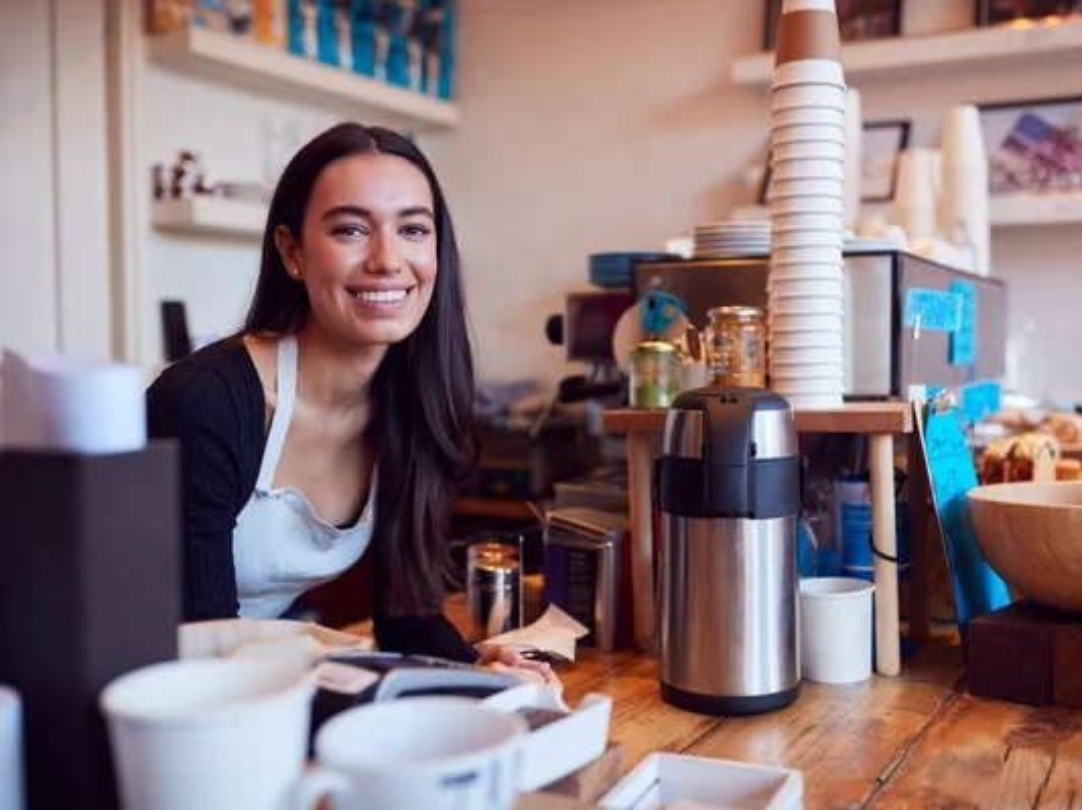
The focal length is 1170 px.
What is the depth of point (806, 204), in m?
1.500
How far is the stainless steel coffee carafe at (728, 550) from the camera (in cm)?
128.6
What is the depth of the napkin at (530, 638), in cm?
153.4
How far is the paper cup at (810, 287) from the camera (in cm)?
151.3
